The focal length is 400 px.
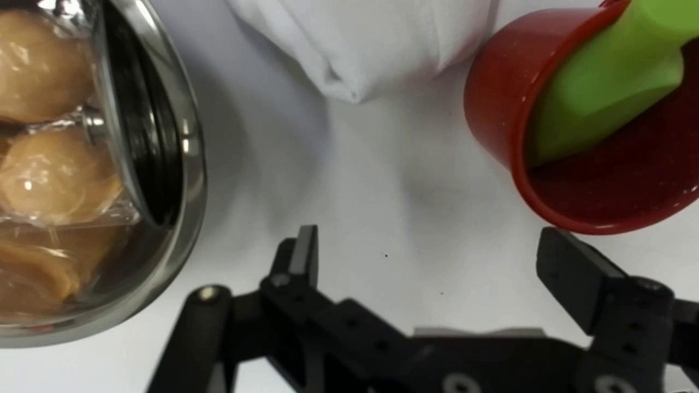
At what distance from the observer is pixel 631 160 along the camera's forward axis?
18.4cm

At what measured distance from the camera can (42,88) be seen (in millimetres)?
163

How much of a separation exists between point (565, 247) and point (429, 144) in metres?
0.109

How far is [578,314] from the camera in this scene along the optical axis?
134mm

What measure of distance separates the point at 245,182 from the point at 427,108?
114mm

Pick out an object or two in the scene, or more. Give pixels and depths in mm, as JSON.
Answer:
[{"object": "white cloth", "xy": [383, 43], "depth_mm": 160}, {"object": "metal bowl", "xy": [191, 158], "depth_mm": 165}]

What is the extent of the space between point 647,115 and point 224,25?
7.99 inches

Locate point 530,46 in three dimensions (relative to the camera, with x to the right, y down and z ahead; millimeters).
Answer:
(69, -57, 152)

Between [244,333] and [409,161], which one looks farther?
[409,161]

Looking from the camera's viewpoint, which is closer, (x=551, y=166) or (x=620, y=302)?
(x=620, y=302)

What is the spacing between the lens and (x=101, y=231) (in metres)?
0.194

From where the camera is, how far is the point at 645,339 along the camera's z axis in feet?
0.286

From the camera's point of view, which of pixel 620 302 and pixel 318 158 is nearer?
pixel 620 302

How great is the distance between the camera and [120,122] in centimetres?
14.9

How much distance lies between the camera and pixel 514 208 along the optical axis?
0.835 feet

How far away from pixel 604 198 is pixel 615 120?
45 mm

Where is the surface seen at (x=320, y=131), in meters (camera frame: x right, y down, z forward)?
(-0.017, -0.038, 0.228)

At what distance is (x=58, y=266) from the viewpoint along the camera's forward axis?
0.636 feet
